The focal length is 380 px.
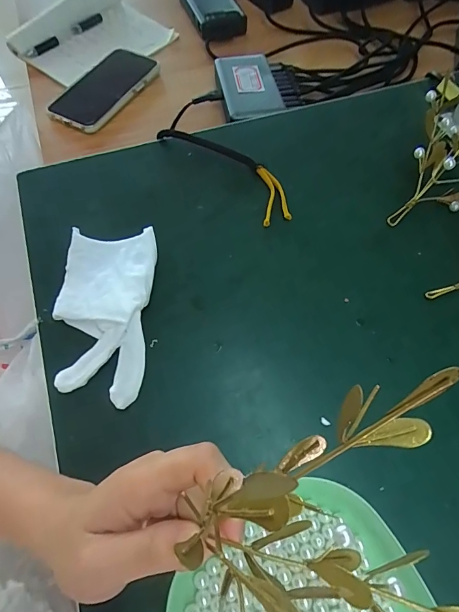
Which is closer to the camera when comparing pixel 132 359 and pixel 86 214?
pixel 132 359

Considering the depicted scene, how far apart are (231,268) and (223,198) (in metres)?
0.087

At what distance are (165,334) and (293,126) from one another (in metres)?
0.306

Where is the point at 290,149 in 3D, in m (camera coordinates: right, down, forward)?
(0.072, -0.184, 0.449)

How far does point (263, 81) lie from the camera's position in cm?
50.1

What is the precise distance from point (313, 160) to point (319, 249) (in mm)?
133

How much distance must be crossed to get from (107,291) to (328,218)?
230mm

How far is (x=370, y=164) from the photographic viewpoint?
42.2 centimetres

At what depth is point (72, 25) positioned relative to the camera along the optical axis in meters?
0.581

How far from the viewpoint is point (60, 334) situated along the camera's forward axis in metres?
0.327

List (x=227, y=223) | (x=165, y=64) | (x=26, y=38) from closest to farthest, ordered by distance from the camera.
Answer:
(x=227, y=223) < (x=165, y=64) < (x=26, y=38)

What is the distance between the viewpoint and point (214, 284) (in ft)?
1.157

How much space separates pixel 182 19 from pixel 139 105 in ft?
0.844

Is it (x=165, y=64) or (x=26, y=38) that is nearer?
(x=165, y=64)

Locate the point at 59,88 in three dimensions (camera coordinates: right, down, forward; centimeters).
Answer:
(-23.7, -30.3, 53.3)

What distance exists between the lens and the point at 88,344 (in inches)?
12.43

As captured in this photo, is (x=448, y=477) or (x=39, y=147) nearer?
(x=448, y=477)

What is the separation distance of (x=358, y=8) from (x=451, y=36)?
0.161 m

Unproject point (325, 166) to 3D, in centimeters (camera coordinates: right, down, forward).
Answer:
(10.8, -15.7, 43.1)

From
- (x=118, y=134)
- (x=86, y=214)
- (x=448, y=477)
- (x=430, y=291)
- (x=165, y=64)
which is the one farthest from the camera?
(x=165, y=64)

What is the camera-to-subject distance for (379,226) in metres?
0.386

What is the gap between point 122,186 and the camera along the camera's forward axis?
397mm

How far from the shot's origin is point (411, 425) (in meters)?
0.138
